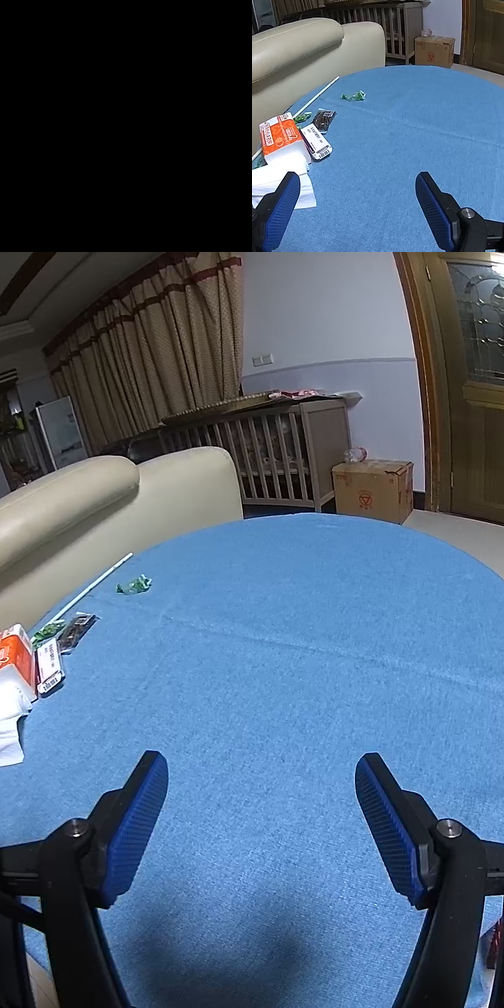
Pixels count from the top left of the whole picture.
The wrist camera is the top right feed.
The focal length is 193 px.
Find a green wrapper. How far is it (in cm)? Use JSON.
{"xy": [354, 96], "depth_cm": 59.2}
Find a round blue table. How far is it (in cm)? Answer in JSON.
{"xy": [435, 147], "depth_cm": 39.1}
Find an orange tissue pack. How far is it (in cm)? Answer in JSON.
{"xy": [281, 137], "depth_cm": 36.0}
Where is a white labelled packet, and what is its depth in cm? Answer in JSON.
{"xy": [317, 144], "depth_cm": 41.8}
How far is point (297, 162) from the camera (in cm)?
35.0
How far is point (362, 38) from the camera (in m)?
0.83
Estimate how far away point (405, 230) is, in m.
0.26
